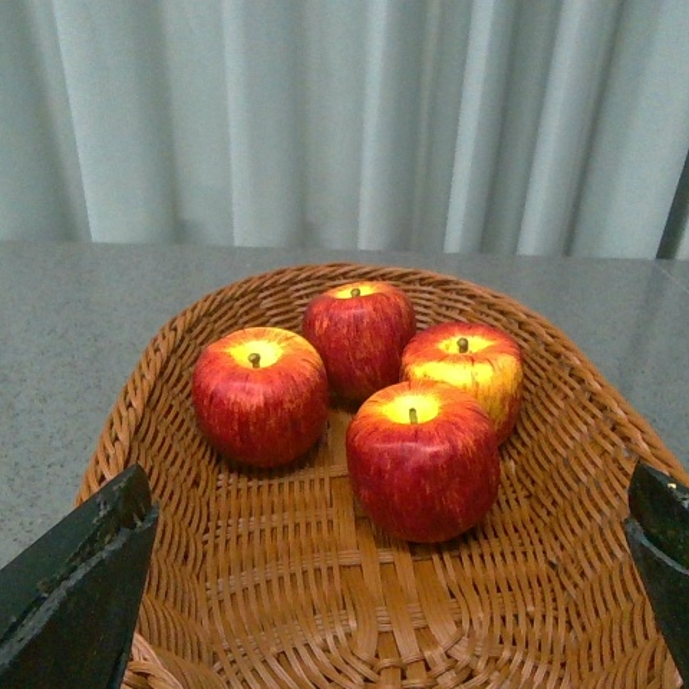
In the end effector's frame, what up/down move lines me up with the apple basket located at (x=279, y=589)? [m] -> Shift 0.142 meters down.
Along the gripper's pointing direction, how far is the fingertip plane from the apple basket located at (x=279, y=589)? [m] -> That'd be 0.085 meters.
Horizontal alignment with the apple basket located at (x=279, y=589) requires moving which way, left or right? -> Easy: left.
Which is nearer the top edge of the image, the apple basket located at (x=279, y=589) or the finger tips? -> The finger tips are closer to the top edge than the apple basket located at (x=279, y=589).
